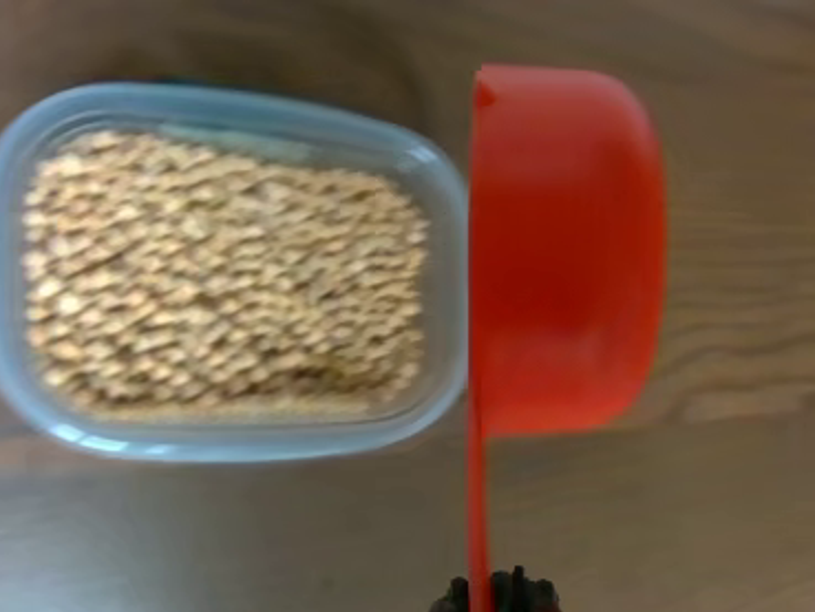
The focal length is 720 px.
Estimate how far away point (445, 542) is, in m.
0.359
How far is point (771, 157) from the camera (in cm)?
43.5
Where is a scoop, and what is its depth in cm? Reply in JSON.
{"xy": [566, 164], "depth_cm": 9.8}
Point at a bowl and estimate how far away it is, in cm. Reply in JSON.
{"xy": [283, 131], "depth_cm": 24.6}
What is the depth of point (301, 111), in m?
0.242
